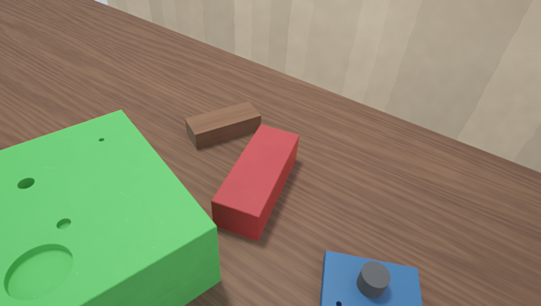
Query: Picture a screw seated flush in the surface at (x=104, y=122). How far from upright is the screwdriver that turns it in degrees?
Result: 0°
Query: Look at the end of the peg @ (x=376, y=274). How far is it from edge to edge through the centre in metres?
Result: 0.02m
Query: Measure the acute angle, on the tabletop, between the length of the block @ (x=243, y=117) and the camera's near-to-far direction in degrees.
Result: 57°
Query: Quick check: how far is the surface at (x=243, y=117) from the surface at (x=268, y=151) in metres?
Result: 0.08m
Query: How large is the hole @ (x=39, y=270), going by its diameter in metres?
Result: 0.03m
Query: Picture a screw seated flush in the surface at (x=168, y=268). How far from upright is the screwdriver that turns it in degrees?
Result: 90°
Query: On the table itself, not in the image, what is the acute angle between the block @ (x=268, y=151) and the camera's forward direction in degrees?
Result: 17°
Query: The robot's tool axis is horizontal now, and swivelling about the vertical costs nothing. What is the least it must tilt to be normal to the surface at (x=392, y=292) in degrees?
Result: 90°
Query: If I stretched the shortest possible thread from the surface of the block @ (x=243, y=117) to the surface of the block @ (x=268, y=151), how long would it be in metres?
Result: 0.03m
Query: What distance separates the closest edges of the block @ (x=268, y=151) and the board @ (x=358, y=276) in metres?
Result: 0.06m
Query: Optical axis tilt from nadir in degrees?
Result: 48°
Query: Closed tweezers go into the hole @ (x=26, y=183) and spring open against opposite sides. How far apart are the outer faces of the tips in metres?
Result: 0.01m
